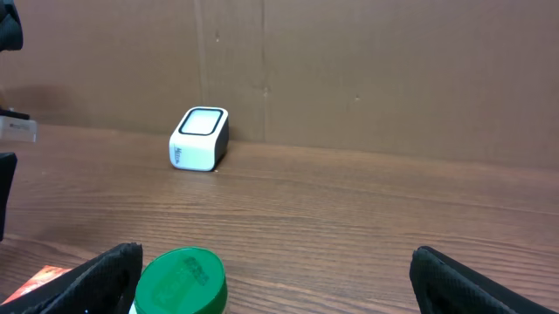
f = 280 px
<question>Side offset from my fingertips to the green lid?</question>
<answer>7.0 centimetres left, more or less.</answer>
<question>How far left/right must the TCP travel to sit in line with the red packet?</question>
<answer>Roughly 22.8 centimetres left.</answer>
<question>In this wrist-cam shot, should you move up or down to point straight at the red packet?</question>
<answer>Down, in the image.</answer>
<question>Looking at the wrist feed, should the fingers be moved up or down to point at the green lid?</question>
<answer>Go down.</answer>
